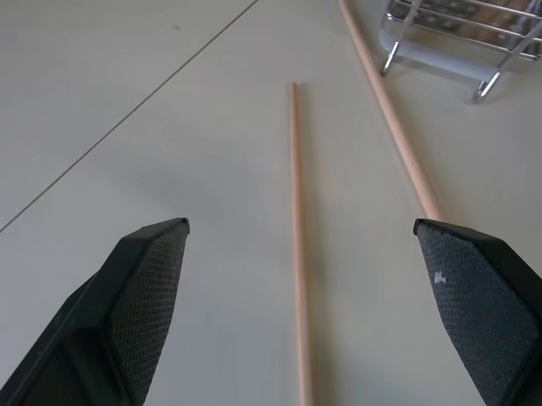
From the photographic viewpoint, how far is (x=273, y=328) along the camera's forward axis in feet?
0.487

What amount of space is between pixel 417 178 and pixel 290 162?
66 millimetres

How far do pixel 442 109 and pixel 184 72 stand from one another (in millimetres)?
154

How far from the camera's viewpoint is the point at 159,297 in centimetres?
7.8

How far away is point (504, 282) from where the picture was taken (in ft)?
0.211

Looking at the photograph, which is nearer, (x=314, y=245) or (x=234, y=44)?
(x=314, y=245)

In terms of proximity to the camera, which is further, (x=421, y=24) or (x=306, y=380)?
(x=421, y=24)

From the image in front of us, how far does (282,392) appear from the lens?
0.139 metres

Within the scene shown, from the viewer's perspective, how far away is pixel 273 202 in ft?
0.559

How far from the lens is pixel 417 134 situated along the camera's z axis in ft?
0.597

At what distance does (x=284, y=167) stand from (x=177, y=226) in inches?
3.69

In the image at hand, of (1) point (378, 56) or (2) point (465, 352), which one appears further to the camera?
(1) point (378, 56)

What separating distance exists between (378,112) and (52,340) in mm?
181

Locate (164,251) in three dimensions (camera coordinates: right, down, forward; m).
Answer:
(-0.026, 0.011, 0.083)

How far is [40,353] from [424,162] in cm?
17.7

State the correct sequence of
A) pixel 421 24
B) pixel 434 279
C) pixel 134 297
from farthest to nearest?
pixel 421 24
pixel 434 279
pixel 134 297

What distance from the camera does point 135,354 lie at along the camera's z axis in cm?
6.6

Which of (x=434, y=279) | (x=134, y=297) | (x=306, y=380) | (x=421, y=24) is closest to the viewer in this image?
(x=134, y=297)

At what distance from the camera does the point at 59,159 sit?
18.6cm

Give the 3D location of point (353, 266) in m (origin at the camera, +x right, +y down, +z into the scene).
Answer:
(0.040, 0.029, 0.158)

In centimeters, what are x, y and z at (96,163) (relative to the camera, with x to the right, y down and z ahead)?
(-9.5, -2.3, 18.4)

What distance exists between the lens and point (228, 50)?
210mm

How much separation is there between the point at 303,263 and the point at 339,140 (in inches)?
2.79
